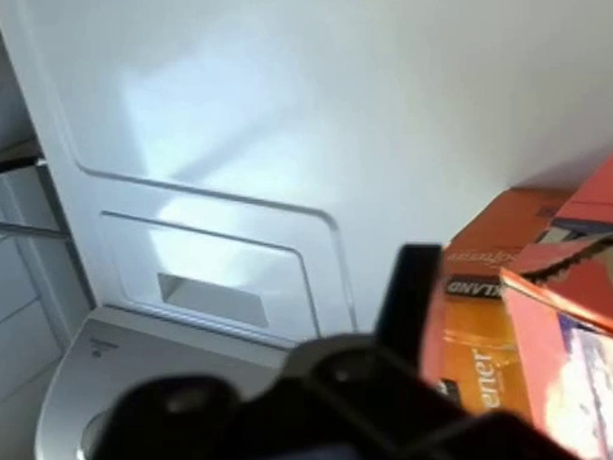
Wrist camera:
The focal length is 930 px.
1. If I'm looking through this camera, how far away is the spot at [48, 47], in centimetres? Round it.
Roughly 79 cm.
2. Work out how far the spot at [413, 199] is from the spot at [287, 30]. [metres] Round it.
Roughly 0.14 m.
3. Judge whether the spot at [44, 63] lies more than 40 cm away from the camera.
Yes.
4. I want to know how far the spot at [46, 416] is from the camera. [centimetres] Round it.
Roughly 85 cm.
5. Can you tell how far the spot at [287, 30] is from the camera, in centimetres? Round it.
Roughly 63 cm.
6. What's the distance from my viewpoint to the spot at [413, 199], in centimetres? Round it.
Roughly 63 cm.
